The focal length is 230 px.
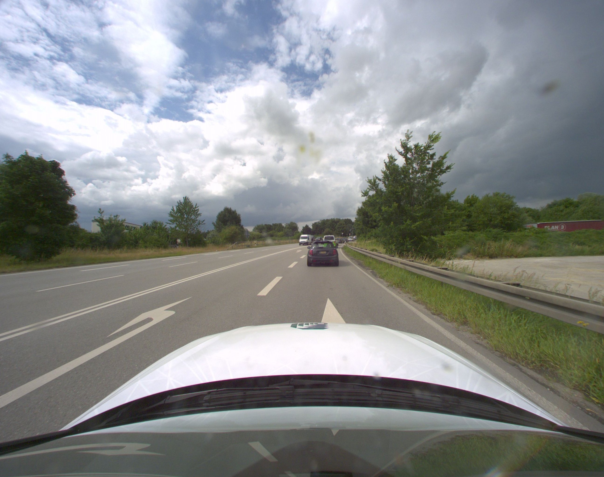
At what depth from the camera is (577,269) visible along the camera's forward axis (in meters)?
19.0

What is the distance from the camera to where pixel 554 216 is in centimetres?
6538

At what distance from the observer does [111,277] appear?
973cm

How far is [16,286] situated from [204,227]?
3567cm

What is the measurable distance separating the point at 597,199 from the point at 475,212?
165ft

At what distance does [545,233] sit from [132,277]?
49347mm

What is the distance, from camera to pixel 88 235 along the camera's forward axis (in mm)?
27429

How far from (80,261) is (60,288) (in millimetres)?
14487

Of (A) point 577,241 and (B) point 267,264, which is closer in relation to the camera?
(B) point 267,264

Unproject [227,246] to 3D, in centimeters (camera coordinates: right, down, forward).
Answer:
(-1390, 168, 3970)

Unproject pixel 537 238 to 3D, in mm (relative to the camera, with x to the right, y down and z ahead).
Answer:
(33354, 217, 32627)

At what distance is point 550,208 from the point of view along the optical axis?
74.7 metres

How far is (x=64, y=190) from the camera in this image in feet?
60.4

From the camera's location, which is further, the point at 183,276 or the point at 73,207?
the point at 73,207

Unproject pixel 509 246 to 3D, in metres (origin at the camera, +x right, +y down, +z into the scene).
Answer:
(27.99, 1.27, 31.20)

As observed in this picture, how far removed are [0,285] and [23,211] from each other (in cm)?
1328

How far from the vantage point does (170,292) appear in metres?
6.54

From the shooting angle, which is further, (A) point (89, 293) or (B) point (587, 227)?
(B) point (587, 227)

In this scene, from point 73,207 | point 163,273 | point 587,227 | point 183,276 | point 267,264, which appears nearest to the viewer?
point 183,276

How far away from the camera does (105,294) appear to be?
6.53 meters

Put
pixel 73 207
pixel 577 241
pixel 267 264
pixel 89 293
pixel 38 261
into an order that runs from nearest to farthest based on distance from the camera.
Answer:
pixel 89 293
pixel 267 264
pixel 38 261
pixel 73 207
pixel 577 241

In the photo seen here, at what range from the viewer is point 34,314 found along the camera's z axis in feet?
15.7

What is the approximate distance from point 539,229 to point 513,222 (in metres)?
5.15
